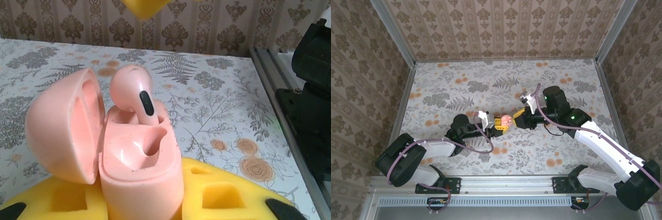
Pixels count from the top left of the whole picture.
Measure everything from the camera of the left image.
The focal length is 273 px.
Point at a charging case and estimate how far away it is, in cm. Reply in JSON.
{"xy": [139, 182], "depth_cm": 5.7}
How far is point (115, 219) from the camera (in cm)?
6.2
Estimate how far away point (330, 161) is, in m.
0.332
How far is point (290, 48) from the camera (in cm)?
65.8
